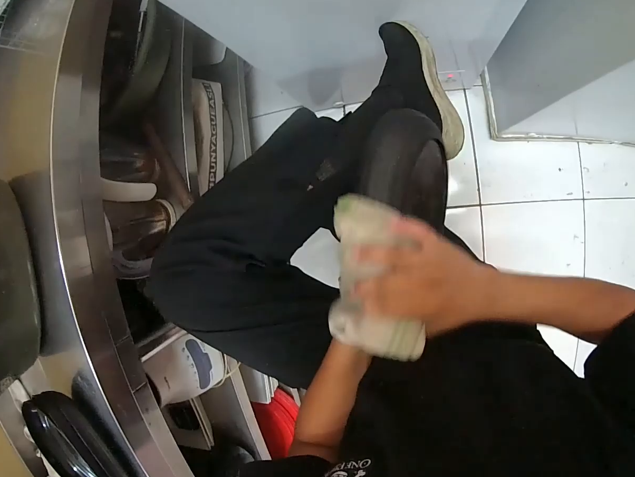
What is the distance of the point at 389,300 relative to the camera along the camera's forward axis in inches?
11.87

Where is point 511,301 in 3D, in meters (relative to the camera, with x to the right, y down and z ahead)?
(0.194, 0.062, 0.280)

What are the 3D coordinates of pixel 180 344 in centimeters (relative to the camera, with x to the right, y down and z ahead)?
(-27.0, 19.8, 56.4)

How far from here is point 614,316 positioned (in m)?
0.240

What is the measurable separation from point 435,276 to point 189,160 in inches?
21.51

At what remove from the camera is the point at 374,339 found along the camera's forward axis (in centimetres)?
30.1

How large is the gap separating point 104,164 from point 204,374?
493mm

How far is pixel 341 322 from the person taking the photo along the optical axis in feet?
1.040

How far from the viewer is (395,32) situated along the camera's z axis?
0.451 m

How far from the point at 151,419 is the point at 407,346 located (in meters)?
0.398

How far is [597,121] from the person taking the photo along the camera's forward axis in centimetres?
70.9

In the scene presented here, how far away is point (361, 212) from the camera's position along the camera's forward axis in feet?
1.078

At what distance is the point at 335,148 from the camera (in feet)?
1.443

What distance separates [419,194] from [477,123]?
0.741 metres

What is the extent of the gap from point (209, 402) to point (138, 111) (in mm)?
684

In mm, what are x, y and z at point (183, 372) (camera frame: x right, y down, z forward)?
(-271, 253, 558)

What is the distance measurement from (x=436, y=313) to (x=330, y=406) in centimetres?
19.5

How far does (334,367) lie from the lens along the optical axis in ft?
1.267
